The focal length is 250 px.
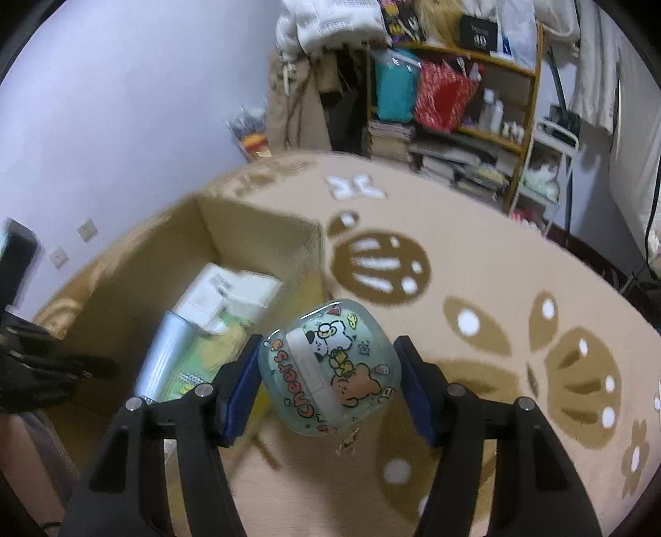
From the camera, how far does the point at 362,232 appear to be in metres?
0.326

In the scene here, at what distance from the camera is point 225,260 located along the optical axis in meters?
0.278

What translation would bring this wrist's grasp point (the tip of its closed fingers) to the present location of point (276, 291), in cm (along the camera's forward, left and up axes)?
(0.6, 2.9, 2.7)

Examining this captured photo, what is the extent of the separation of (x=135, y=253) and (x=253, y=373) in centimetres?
16.8

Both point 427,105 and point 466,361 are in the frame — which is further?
point 427,105

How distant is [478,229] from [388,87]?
79.7cm

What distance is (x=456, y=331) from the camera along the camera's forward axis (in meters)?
0.228

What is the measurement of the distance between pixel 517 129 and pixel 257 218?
1.057 m

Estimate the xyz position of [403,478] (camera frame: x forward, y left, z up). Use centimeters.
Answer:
(14.7, -5.9, -16.2)

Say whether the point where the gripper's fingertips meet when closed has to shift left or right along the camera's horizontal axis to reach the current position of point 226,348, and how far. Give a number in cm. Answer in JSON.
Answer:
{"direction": "left", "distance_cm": 8.6}

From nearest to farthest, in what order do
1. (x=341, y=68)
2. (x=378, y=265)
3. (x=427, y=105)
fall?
(x=378, y=265) → (x=427, y=105) → (x=341, y=68)

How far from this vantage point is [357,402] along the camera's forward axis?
0.091 meters

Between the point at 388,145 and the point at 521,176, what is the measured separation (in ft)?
1.928

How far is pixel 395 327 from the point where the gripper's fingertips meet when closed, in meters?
0.125

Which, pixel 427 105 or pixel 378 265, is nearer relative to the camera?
pixel 378 265

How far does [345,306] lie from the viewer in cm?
11.0

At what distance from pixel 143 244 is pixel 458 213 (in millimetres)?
416

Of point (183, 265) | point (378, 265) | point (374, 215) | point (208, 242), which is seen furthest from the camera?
point (374, 215)

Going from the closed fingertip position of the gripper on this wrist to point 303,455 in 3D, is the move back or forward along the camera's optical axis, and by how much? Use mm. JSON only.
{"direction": "forward", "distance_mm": 36}

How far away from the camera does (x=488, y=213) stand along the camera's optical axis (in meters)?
0.361

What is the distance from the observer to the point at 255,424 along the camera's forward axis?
17.3 cm

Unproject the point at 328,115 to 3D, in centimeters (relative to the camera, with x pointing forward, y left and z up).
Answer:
(103.5, 0.3, 75.3)

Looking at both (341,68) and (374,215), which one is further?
(341,68)

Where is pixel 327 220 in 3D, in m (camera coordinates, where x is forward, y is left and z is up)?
(0.345, 0.002, 0.074)

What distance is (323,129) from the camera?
1.033m

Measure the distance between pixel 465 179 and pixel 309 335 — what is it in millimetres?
1106

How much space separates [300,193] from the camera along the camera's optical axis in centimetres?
40.6
